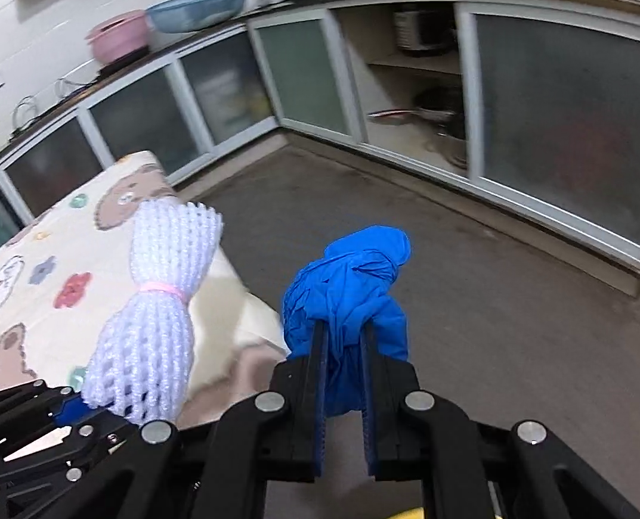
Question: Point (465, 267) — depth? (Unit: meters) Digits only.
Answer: 1.01

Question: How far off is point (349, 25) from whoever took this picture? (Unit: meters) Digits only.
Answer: 1.10

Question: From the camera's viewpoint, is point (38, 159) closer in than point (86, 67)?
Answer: Yes.

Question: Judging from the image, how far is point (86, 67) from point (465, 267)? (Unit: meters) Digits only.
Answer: 2.10

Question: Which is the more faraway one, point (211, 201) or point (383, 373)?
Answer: point (211, 201)

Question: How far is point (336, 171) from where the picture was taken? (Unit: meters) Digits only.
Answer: 1.58

